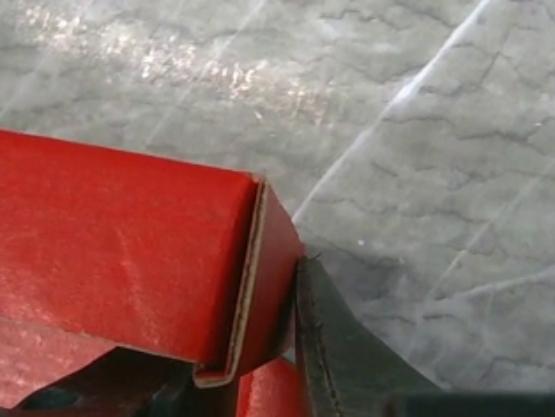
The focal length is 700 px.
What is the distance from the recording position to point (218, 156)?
16.5cm

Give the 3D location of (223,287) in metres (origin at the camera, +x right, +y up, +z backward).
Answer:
(-0.006, -0.009, -0.084)

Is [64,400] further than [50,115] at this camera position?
No

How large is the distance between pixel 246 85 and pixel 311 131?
0.019 metres

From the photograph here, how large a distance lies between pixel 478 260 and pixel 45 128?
109mm

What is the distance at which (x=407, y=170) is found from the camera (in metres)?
0.156

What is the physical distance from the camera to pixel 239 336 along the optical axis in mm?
87

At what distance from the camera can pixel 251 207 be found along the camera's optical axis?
3.46 inches

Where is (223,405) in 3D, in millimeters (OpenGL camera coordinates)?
(-9, -32, -114)

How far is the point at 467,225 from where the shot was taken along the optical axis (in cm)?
15.3

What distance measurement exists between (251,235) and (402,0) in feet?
0.296

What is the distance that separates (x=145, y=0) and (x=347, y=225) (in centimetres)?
7.3

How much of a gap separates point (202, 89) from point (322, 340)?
0.087 metres

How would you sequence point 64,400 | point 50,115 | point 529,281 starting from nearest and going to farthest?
point 64,400, point 529,281, point 50,115

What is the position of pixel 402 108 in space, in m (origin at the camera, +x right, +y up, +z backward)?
(0.028, 0.023, -0.156)

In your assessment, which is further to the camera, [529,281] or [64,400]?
[529,281]

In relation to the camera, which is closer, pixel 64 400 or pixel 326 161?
pixel 64 400

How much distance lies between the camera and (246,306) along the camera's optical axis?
0.089 metres

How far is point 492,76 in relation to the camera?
0.152 metres

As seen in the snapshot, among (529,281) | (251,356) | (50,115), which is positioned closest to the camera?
(251,356)

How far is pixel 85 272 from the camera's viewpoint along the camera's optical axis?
82 mm

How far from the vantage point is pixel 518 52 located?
151mm

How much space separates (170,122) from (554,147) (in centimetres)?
8.8
